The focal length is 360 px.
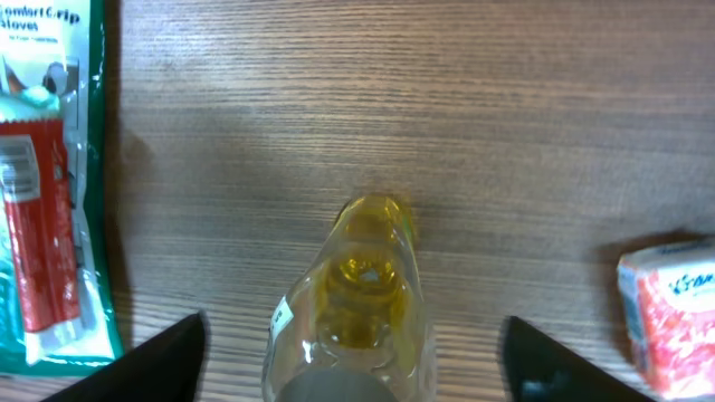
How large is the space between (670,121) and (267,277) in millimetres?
238

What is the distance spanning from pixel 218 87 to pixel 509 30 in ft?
0.531

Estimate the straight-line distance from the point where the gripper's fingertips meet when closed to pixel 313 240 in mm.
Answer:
127

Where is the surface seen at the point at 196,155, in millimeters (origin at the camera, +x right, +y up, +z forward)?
(-95, 27, 218)

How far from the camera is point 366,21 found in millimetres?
192

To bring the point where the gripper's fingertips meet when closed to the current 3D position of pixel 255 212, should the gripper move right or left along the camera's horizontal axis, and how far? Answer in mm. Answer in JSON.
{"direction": "left", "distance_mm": 60}

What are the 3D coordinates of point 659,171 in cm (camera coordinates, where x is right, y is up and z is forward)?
(16.1, 1.5, 18.9)

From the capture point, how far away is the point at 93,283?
0.224 meters

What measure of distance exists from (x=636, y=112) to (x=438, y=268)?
0.132 m

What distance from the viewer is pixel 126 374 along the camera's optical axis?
2.46 inches

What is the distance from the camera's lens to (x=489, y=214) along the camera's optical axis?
20.4 centimetres

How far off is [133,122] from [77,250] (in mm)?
84

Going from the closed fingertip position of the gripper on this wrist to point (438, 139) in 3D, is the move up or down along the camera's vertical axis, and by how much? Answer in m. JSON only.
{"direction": "up", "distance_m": 0.069}

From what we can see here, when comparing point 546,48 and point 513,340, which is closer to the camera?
point 513,340

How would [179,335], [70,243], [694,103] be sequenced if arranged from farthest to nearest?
1. [70,243]
2. [694,103]
3. [179,335]

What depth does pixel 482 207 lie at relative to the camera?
20.3cm

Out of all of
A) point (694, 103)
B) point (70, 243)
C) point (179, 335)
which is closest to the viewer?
point (179, 335)

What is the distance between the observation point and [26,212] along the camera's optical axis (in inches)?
7.32

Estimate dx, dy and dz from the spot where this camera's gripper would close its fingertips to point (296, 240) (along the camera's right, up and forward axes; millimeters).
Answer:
(-35, 10, 126)

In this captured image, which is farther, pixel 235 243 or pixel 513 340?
pixel 235 243

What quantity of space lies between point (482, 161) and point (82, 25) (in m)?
0.233

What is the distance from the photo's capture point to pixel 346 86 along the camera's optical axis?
0.200 metres

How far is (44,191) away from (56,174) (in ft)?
0.034

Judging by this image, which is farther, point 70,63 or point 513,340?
point 70,63

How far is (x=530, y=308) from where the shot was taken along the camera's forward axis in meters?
0.211

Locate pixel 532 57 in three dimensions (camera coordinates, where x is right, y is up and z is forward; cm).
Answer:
(9.2, 7.4, 18.6)

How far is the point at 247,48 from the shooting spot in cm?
20.2
